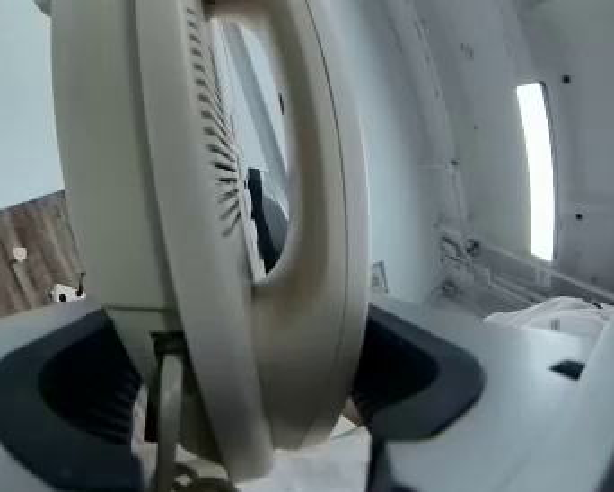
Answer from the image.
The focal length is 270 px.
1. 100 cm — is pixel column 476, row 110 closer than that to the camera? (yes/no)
no
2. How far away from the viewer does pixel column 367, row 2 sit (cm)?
208.6 cm from the camera.
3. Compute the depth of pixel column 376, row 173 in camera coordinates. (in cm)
I'd say 277.9 cm.
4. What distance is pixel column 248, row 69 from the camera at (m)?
Somewhere near 2.067 m.
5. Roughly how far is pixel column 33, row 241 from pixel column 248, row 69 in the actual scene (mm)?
Roughly 2177 mm.
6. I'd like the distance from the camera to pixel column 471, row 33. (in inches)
71.5 in or so.
